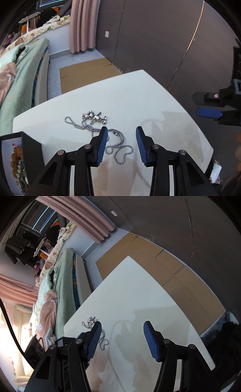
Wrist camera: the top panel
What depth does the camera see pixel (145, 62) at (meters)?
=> 0.687 m
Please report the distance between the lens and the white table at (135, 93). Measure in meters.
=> 0.226 m
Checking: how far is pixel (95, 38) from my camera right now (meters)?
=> 1.238 m
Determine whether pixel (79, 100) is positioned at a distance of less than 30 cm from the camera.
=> Yep
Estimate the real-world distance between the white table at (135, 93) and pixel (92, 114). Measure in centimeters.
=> 11.6 cm
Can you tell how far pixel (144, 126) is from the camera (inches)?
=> 7.0 in
